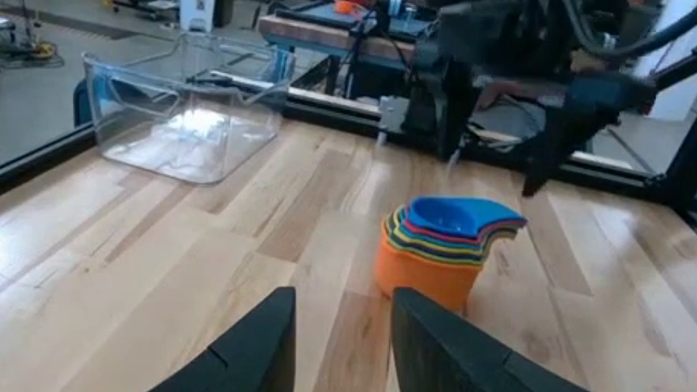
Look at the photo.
> is the spot at pixel column 23, row 147 closer than 1600 millimetres to the camera
(yes/no)
No.
> I want to know how far the spot at pixel column 580, row 115 is from the spot at pixel column 150, row 337. Roughly is fine.
321 millimetres.
> The spot at pixel column 249, row 372 closer than the spot at pixel column 105, row 157? (yes/no)
Yes.
> Range to the spot at pixel column 176, row 287? Roughly is fine.
358 millimetres.
> Say whether the spot at pixel column 150, row 337 is located less than 500 millimetres from the camera that shot this. (yes/no)
Yes.
> Compute the depth of the spot at pixel column 580, row 115 in camera coordinates. Roughly is fine.
347 millimetres.
> Is it more than 36 millimetres from the camera to the spot at pixel column 436, row 340? (yes/no)
Yes.
